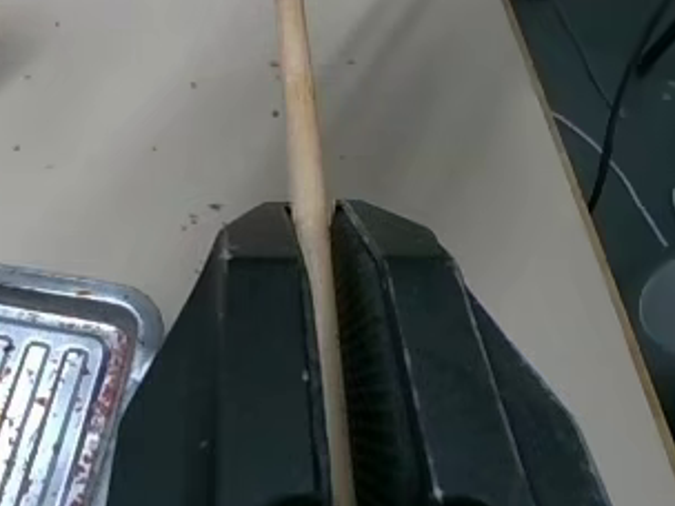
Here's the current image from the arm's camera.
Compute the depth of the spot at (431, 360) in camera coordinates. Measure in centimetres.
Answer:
6.9
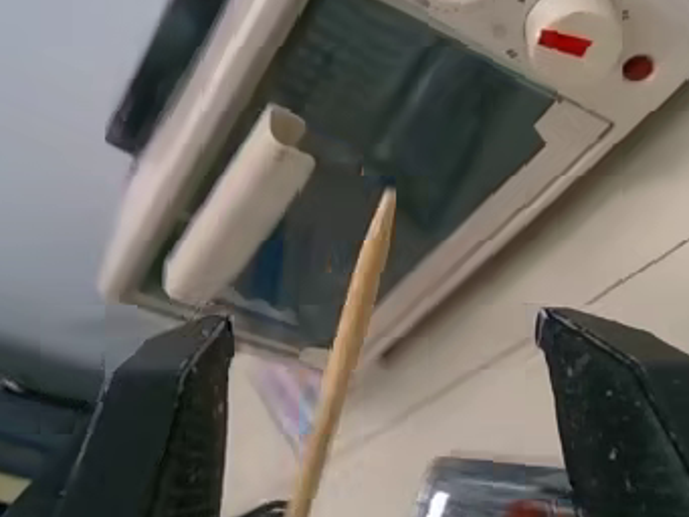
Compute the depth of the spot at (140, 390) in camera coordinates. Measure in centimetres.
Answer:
7.4
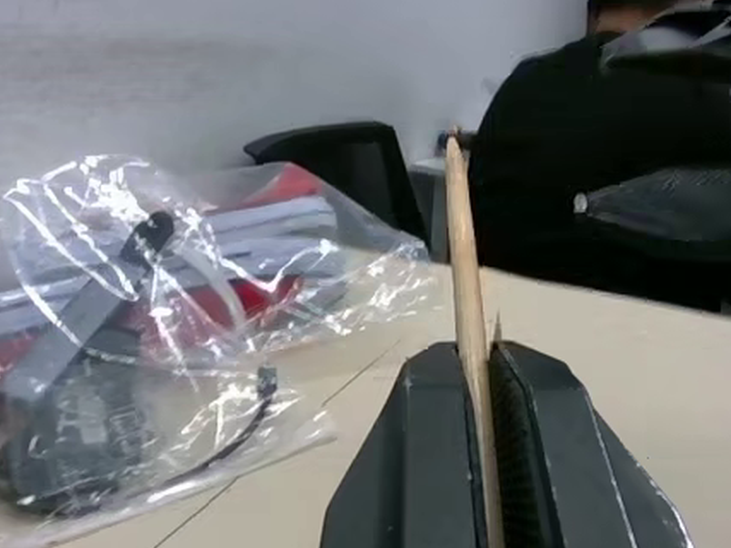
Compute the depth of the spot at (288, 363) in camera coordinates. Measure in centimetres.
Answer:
47.5
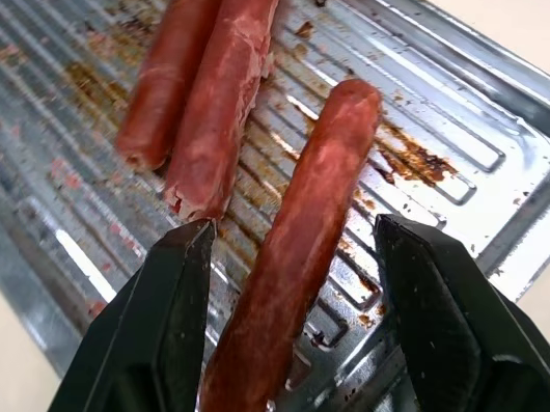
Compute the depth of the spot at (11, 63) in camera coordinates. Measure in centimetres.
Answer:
15.2
